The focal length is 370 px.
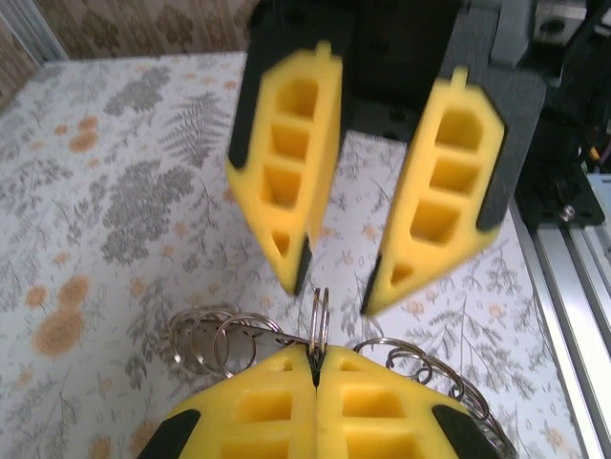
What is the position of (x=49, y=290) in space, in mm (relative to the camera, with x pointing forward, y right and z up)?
(373, -263, -61)

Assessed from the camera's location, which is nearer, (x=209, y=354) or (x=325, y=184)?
(x=325, y=184)

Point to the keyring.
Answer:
(320, 308)

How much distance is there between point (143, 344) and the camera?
330 millimetres

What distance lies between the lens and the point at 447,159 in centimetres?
9.3

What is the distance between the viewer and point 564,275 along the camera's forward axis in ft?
1.090

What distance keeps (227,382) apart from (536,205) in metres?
0.389

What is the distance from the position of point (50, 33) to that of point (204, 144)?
0.449 m

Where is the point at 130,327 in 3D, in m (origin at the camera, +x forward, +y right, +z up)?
(0.341, -0.165, -0.090)

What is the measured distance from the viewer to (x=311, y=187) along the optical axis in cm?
9.7

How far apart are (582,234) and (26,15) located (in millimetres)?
878

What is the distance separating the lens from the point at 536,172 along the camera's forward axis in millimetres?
392

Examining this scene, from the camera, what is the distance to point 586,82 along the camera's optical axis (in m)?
0.297

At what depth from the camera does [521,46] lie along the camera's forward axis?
0.091 meters

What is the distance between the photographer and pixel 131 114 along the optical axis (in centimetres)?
53.7

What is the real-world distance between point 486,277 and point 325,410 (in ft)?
1.040

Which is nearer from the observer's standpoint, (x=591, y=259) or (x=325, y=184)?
(x=325, y=184)

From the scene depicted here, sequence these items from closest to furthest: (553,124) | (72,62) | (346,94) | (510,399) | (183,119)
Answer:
(346,94), (510,399), (553,124), (183,119), (72,62)
